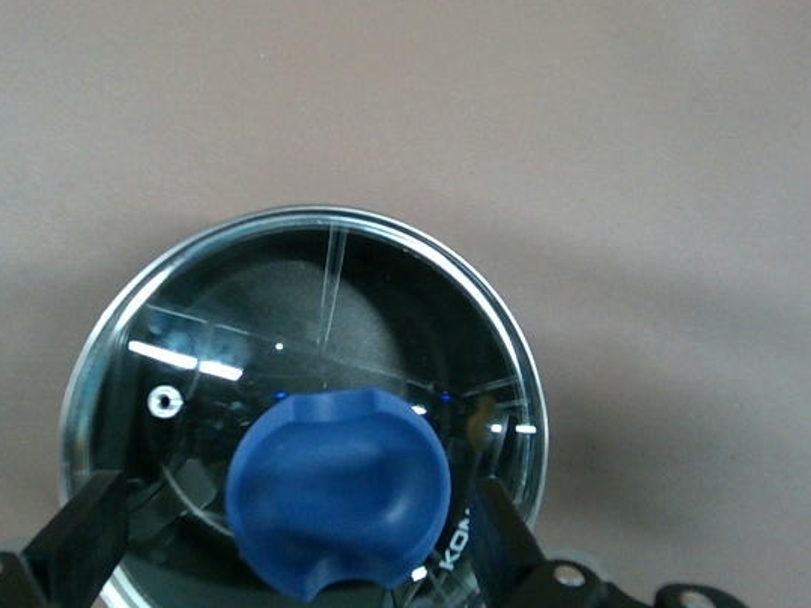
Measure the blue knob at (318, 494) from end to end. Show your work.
Physical size ≈ 6.1 cm
Edge pixels: (226, 508), (449, 475)
Size in the image = √((449 - 226)² + (508 - 475)²) = 225 px
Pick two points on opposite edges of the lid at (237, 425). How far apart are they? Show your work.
Physical size ≈ 17.0 cm
Edge pixels: (62, 425), (545, 425)
Size in the image = 545 - 62 = 483 px
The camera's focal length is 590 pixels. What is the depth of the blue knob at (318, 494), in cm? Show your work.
Depth = focal length × physical size / size in the image = 590 × 6.1 / 225 = 16.0 cm
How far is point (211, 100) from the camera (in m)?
0.287
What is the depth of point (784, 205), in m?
0.331
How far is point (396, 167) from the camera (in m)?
0.299
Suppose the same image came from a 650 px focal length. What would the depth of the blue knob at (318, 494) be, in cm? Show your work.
Depth = focal length × physical size / size in the image = 650 × 6.1 / 225 = 17.6 cm
